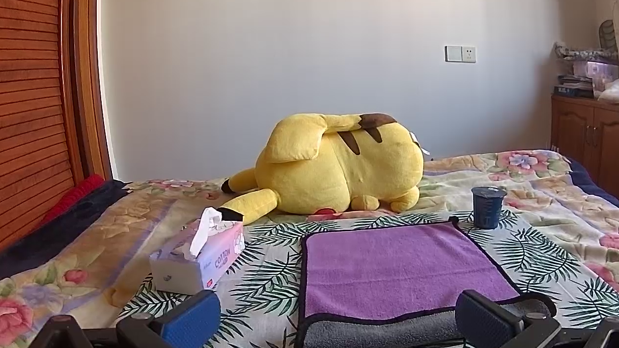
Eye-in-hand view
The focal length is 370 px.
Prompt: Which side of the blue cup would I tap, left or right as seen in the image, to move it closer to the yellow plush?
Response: right

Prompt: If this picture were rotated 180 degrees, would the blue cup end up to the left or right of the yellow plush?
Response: left

